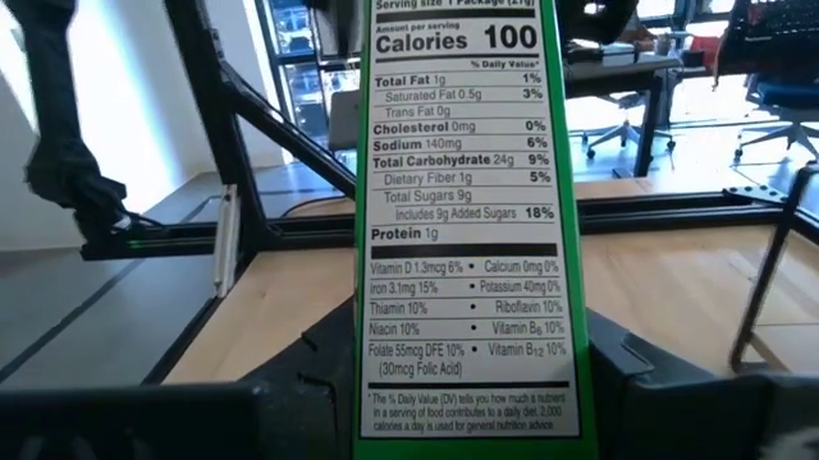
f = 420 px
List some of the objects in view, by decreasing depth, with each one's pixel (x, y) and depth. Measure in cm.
- gray office chair: [626, 132]; 312.0 cm
- gray office chair: [795, 132]; 289.8 cm
- blue office chair: [797, 105]; 271.9 cm
- black desk: [618, 74]; 90.2 cm

